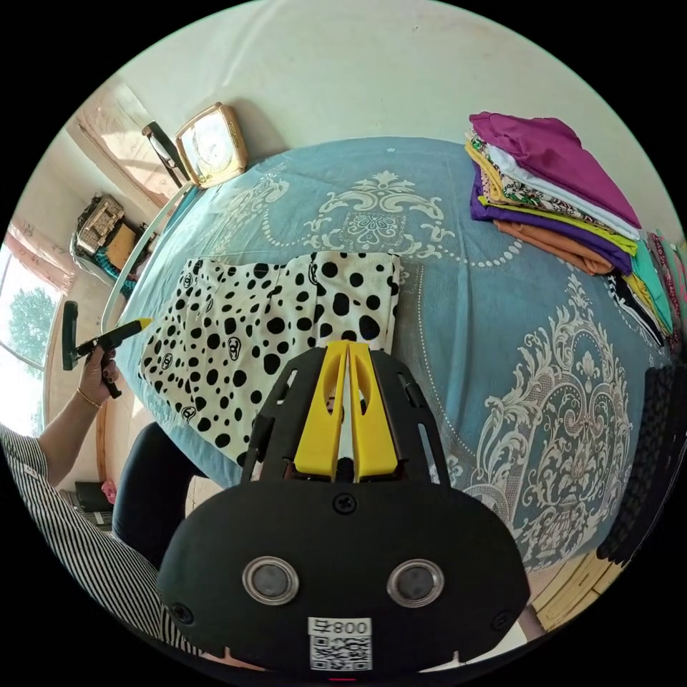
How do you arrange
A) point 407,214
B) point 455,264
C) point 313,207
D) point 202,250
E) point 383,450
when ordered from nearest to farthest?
1. point 383,450
2. point 455,264
3. point 407,214
4. point 313,207
5. point 202,250

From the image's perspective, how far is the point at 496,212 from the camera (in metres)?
0.21

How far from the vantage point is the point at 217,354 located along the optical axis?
30.6 cm

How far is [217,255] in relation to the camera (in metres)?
0.41

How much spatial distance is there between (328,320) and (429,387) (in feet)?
0.48

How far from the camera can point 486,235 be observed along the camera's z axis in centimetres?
25.0

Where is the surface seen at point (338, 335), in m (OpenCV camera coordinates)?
(-0.005, -0.018, 0.239)

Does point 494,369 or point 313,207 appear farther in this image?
point 313,207

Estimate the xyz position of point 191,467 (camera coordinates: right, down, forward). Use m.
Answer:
(-0.345, 0.266, 0.334)

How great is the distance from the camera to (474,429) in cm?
18.7

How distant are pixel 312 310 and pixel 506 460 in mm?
309

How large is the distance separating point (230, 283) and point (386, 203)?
1.108ft

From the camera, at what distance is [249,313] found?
0.29 meters

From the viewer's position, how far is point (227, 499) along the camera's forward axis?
42mm

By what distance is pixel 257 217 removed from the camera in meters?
0.41

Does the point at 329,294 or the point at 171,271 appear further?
the point at 171,271

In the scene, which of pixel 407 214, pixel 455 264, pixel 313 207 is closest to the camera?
pixel 455 264

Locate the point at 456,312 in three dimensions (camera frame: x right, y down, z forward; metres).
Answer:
(0.146, -0.049, 0.230)

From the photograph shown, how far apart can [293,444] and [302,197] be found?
513mm

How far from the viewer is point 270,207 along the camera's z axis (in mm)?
413

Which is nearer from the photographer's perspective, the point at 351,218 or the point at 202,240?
the point at 351,218

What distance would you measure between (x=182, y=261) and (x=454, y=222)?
717 mm

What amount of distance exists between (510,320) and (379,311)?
0.18 m
